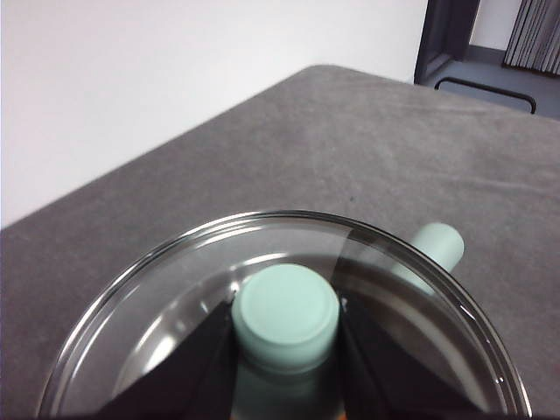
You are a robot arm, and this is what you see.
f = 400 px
Identify whichever of the point at <481, 65> and the point at <120, 349> lies farther from the camera. Return JSON.
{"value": "point at <481, 65>"}

Could you estimate how far the point at <35, 35> is from the camera, in cm? Return JSON.
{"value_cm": 39.7}

What's the distance to the point at <332, 159> from the camera position, in cm? Return JSON.
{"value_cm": 55.1}

what is the distance from camera to the point at <192, 101> minus the distance to the point at <88, 321>
Measure in cm. Return JSON.
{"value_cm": 44.5}

The point at <346, 220> is how far from the camera, in cm? Return JSON.
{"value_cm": 19.5}

